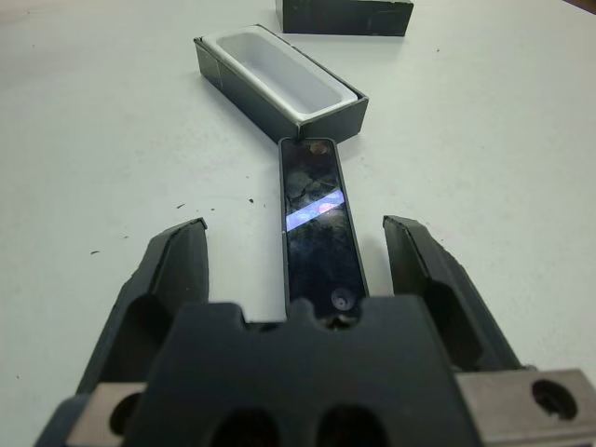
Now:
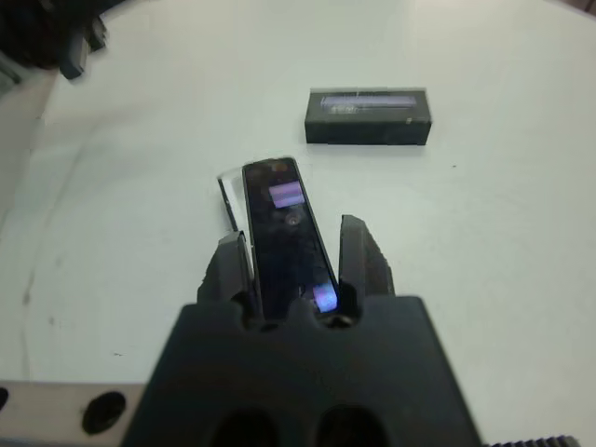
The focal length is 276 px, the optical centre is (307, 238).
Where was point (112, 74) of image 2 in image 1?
out of view
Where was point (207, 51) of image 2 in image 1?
out of view
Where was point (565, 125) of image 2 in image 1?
out of view
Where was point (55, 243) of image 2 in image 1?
out of view
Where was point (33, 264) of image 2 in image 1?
out of view
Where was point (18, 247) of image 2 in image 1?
out of view
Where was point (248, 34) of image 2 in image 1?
out of view
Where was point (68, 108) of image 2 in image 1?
out of view
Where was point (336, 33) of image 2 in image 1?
out of view
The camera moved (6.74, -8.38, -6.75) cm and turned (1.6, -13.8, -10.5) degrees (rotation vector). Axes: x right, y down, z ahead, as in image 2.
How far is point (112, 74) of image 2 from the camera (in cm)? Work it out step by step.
In image 1: out of view, so can't triangulate
Depth by eye ≈ 39.6 cm
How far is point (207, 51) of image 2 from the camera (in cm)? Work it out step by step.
In image 1: out of view, so can't triangulate
Depth by eye ≈ 41.3 cm
